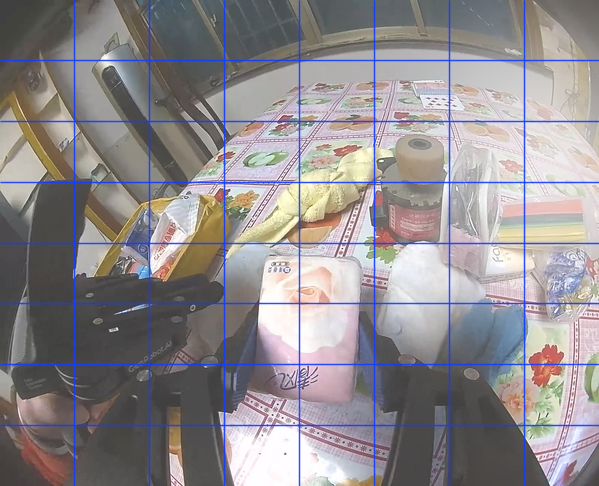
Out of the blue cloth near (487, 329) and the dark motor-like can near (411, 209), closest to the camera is the blue cloth.
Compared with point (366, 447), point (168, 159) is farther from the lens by 140.8 cm.
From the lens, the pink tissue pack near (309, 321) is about 10.6 cm away.
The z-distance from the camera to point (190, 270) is 21.7 cm.
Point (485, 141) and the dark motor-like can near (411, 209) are 25.3 cm apart.
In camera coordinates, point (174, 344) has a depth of 10.3 cm.
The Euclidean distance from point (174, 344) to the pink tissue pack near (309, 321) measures 7.4 cm.
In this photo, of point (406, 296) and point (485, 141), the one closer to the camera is point (406, 296).
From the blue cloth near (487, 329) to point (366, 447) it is 10.3 cm.
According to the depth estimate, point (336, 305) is 10.9 cm from the camera.
